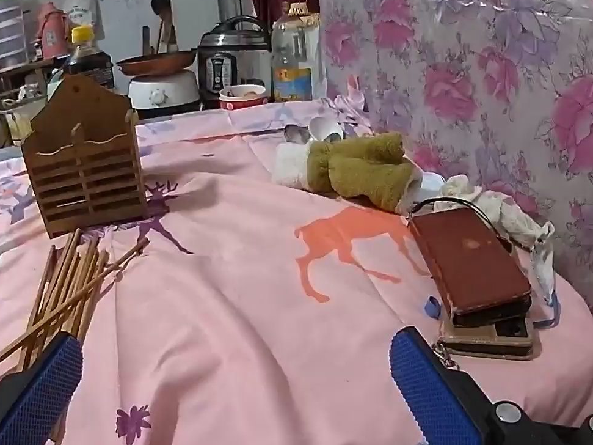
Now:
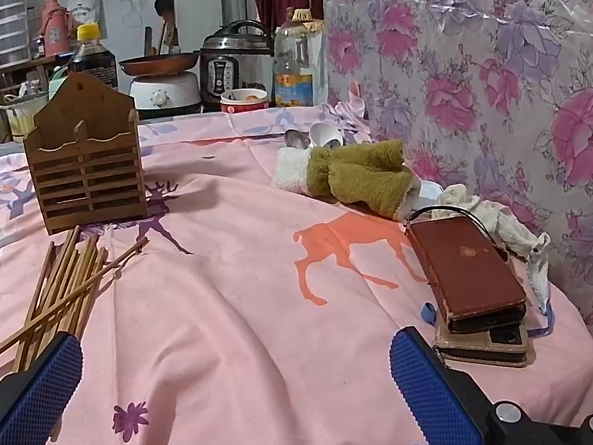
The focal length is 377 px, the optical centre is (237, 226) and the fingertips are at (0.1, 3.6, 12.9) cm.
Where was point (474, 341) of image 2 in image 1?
[479, 335]
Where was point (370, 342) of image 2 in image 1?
[373, 338]
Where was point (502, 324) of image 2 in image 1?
[507, 317]
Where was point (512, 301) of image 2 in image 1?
[516, 293]
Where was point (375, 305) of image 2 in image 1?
[378, 300]
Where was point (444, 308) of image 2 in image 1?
[448, 302]
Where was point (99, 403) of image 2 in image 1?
[101, 406]
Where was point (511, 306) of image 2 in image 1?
[516, 298]
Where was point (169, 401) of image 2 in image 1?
[171, 403]
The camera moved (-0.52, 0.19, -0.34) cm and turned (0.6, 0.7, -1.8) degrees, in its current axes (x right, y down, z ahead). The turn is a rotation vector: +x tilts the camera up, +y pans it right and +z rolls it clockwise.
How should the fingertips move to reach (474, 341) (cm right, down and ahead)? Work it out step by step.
Same point in image 1: (479, 335)
Lens distortion: too large to triangulate
Estimated depth ≈ 24.1 cm
Right of the camera ≈ 18.5 cm
Down from the camera ≈ 9.0 cm
From the fingertips = (right, down, depth) - fingertips = (18.5, 9.0, 24.1) - (0.1, 3.6, 12.9) = (18.4, 5.4, 11.2) cm
Between the fingers? no
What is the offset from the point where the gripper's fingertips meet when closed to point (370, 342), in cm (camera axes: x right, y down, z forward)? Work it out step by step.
Same point in image 1: (373, 338)
Lens distortion: too large to triangulate
Estimated depth ≈ 27.7 cm
Right of the camera ≈ 10.6 cm
Down from the camera ≈ 9.2 cm
From the fingertips = (right, down, depth) - fingertips = (10.6, 9.2, 27.7) - (0.1, 3.6, 12.9) = (10.5, 5.6, 14.8) cm
Between the fingers? no
